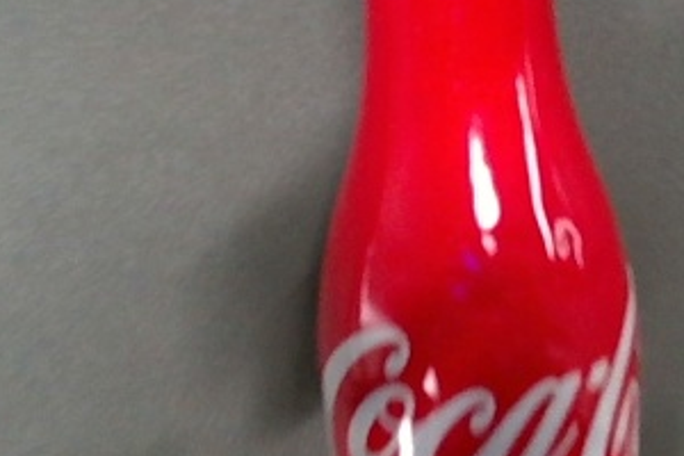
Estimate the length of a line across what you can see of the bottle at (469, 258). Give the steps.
True size ≈ 4.7 cm
Edges: (327, 258), (623, 258)
Apparent size = 623 - 327 = 296 px
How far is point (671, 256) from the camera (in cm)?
17.4
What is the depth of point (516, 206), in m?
0.127
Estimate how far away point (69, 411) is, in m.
0.170
